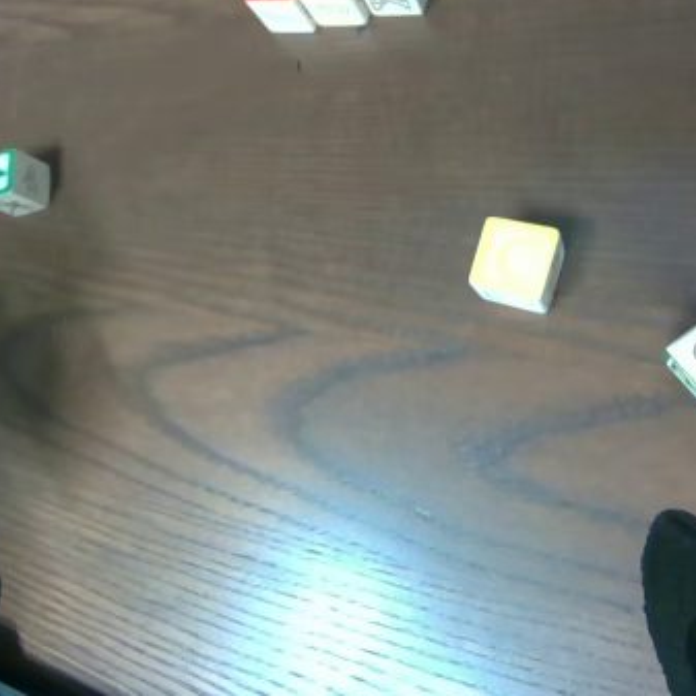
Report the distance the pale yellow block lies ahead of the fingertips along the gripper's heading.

178 mm along the approach axis.

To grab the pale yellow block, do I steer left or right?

Right.

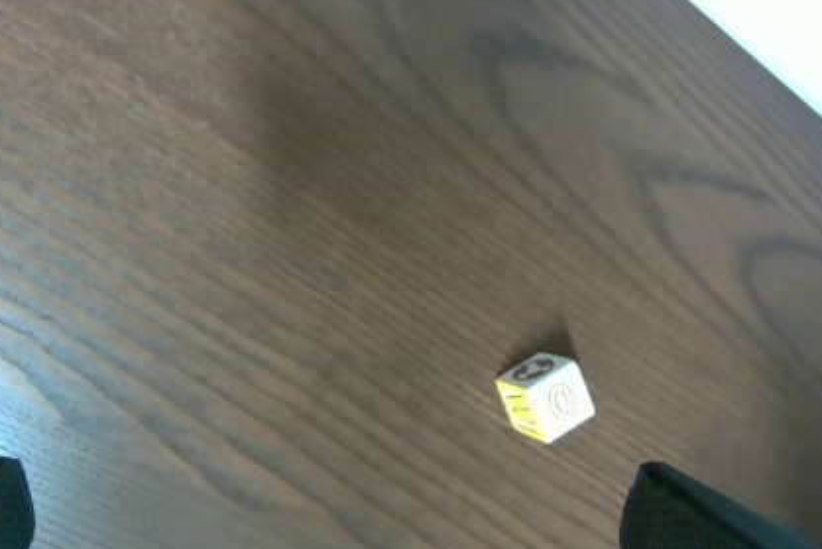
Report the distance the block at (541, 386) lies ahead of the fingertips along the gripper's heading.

178 mm along the approach axis.

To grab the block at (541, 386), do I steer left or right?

Right.

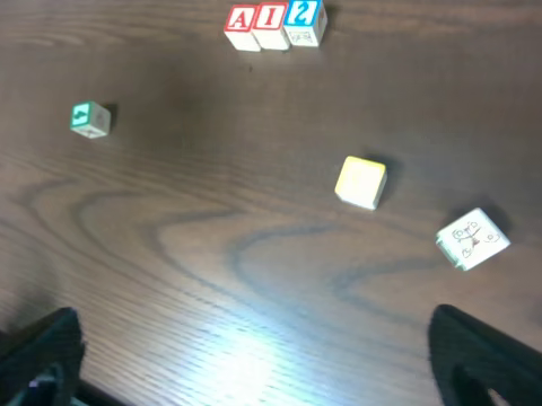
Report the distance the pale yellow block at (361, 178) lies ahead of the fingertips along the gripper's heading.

180 mm along the approach axis.

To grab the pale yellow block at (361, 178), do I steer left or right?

Right.

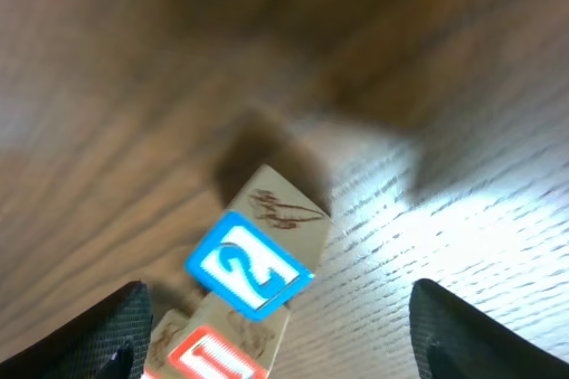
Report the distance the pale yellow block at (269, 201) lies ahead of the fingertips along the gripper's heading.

25 mm along the approach axis.

